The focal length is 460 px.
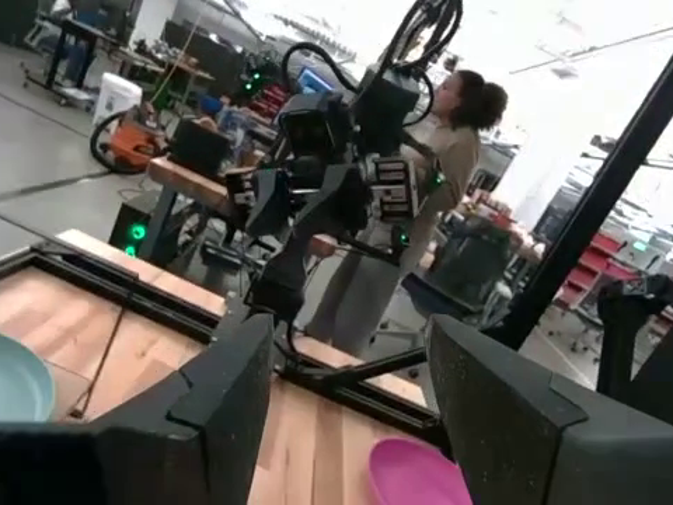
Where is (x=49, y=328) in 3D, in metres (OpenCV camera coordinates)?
(-0.382, 0.102, 0.582)

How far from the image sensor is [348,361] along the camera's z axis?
852 millimetres

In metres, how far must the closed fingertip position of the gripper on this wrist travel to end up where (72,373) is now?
0.548

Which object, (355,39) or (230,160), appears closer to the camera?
(230,160)

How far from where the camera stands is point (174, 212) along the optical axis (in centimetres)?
182.8

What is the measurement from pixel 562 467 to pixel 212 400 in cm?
4.7

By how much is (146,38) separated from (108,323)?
516.5 cm

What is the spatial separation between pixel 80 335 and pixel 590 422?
66.6cm

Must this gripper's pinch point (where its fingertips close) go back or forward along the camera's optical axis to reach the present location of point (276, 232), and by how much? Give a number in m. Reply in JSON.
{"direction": "forward", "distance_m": 0.332}

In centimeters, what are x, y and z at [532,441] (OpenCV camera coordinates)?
(2.8, 2.7, 6.6)

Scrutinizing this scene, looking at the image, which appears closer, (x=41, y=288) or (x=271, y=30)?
(x=41, y=288)

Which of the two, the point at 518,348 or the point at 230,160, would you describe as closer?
the point at 518,348

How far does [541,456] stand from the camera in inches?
2.49

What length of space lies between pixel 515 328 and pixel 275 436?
436 mm

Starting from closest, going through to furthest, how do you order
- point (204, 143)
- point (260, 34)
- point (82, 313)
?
point (82, 313) → point (204, 143) → point (260, 34)

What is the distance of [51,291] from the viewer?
0.654 metres

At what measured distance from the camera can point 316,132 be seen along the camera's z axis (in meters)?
0.424

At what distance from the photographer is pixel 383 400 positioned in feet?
2.599

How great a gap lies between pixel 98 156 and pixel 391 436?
4.401 meters

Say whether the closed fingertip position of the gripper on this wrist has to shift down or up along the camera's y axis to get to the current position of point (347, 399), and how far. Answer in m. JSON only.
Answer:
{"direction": "down", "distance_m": 0.222}

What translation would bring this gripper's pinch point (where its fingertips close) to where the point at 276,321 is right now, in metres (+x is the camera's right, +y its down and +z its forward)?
(-0.098, 0.087, 0.588)

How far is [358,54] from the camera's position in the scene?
494.7cm

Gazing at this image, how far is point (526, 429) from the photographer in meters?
0.067

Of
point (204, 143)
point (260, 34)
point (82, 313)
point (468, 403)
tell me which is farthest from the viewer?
point (260, 34)

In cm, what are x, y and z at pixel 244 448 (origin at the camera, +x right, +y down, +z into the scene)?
(-1.6, 3.4, 7.7)

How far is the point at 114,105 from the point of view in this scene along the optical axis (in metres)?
4.639

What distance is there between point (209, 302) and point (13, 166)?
319.2 centimetres
